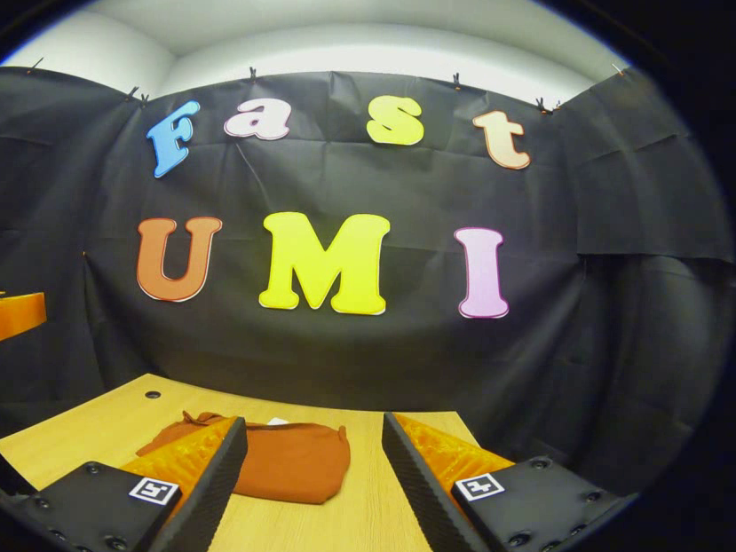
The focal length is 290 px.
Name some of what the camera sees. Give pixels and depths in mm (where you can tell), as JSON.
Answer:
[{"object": "wooden table", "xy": [312, 537]}, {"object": "folded garment", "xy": [286, 461], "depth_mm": 464}]

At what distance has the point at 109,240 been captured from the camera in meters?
0.670

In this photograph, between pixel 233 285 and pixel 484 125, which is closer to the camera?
pixel 233 285

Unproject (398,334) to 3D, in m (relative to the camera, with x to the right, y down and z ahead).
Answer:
(0.091, 0.188, 0.809)

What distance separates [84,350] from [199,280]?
1.858 feet

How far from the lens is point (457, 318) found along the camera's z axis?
0.838m

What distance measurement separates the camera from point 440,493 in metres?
0.065

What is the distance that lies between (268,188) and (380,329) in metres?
0.586

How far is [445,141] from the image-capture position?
89.6 cm

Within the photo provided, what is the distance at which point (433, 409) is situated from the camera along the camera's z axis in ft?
2.743

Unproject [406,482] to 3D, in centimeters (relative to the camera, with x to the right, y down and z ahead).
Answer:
(2.2, 9.9, 9.2)

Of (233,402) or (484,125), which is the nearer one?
(233,402)

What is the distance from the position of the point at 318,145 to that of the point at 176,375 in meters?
1.016

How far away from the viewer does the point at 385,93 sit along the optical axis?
0.883m

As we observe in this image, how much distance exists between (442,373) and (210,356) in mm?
735

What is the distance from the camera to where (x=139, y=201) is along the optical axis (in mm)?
709

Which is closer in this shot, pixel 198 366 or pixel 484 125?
pixel 198 366

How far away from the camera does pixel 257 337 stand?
0.769m
